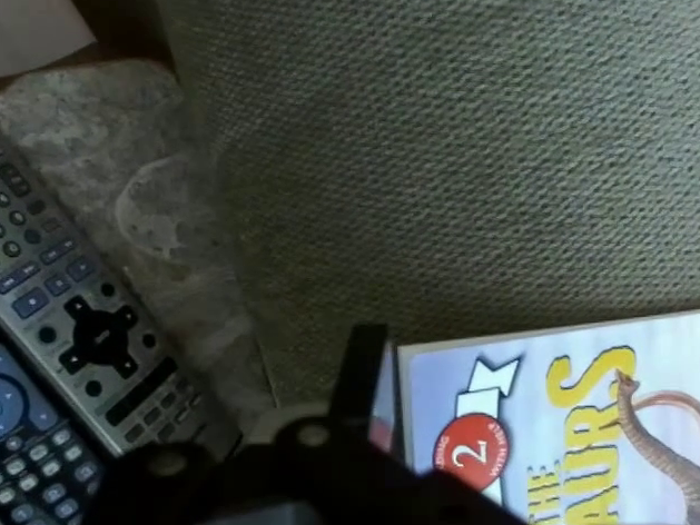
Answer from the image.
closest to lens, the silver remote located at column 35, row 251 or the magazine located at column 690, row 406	The magazine
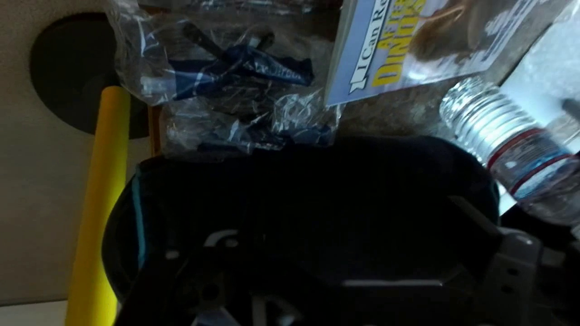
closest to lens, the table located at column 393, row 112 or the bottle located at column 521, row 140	The bottle
